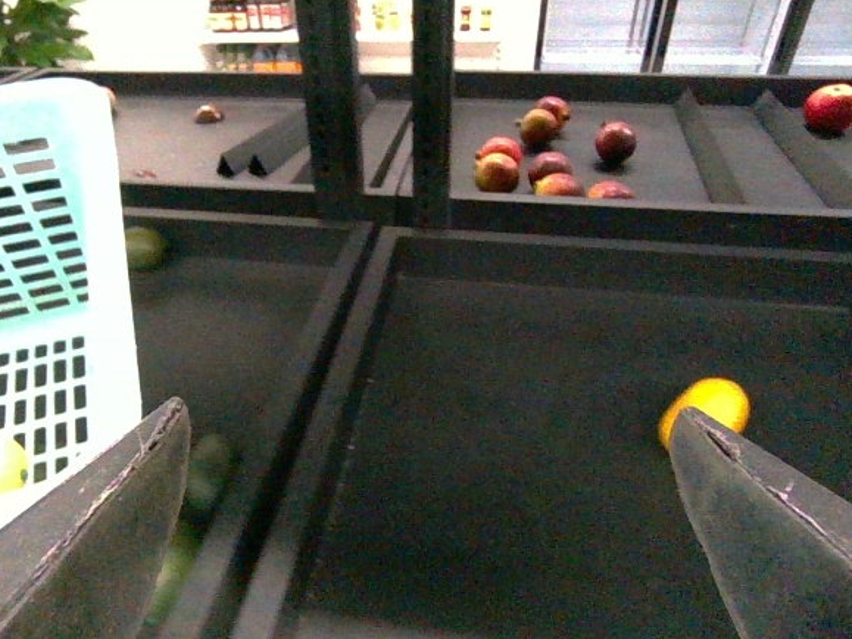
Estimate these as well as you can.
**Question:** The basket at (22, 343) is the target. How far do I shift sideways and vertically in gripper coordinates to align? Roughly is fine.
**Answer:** Go 0.29 meters to the left and 0.19 meters down.

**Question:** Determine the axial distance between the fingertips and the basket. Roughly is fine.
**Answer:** Close to 0.29 meters.

